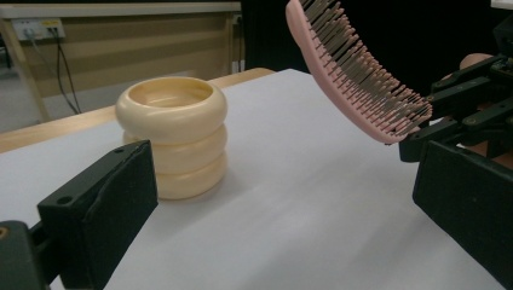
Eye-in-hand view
<question>Suppose the pink hairbrush moved straight down the image without any sideways drift. Would it end up in the left half of the frame? Format: JSON</question>
<answer>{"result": "no"}</answer>
<question>Which direction, left or right in the image, do you nudge the cream ribbed cup to move it farther from the pink hairbrush? Format: JSON</question>
<answer>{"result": "left"}</answer>
